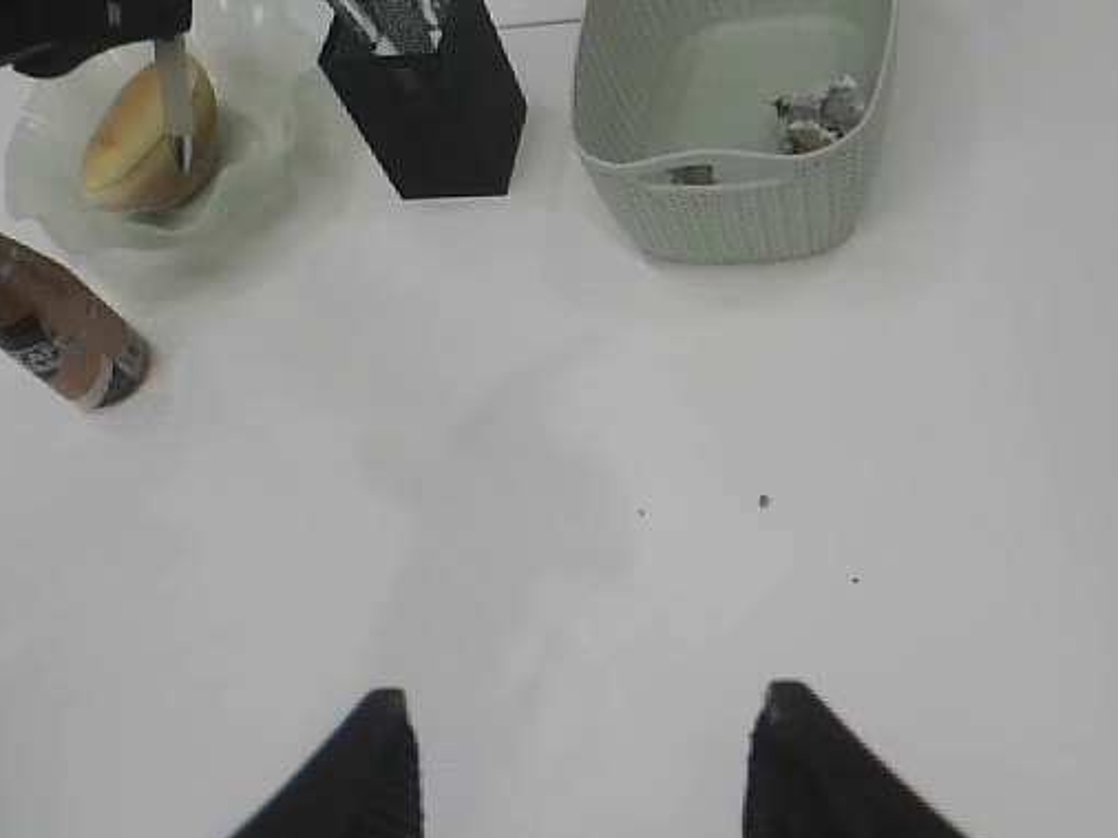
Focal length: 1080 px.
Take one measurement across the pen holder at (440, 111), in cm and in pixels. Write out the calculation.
Physical span ≈ 10.4 cm
Opposite edges: (352, 114), (519, 92)
Apparent span = √((519 - 352)² + (114 - 92)²) = 168 px
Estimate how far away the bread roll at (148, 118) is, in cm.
69.7
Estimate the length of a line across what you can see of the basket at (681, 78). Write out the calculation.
Physical span ≈ 15.0 cm
Opposite edges: (575, 131), (880, 131)
Apparent span = 880 - 575 = 305 px
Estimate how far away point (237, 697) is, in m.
0.55
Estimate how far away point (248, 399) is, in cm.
63.8
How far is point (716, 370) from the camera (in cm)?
56.1
